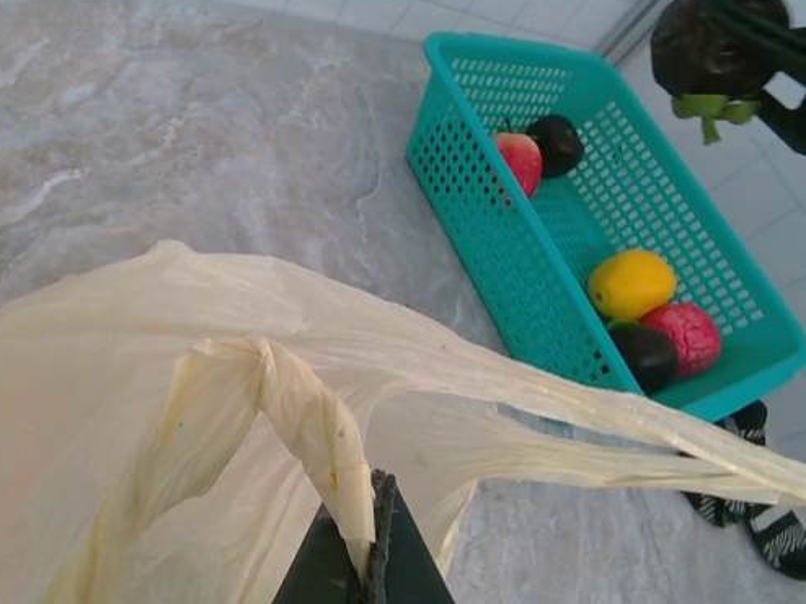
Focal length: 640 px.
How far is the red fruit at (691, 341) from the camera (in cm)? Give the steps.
True span: about 6.2 cm
Edge pixels: (666, 305), (708, 366)
Apparent span = sqrt((708 - 666)^2 + (366 - 305)^2) = 74 px
Distance = focal length * true span / apparent span = 640 * 6.2 / 74 = 53.6 cm
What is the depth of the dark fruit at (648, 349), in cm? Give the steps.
True span: about 5.6 cm
Edge pixels: (632, 322), (668, 383)
Apparent span = sqrt((668 - 632)^2 + (383 - 322)^2) = 71 px
Distance = focal length * true span / apparent span = 640 * 5.6 / 71 = 50.5 cm
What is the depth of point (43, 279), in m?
0.374
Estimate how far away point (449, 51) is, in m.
0.525
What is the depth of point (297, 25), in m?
0.651
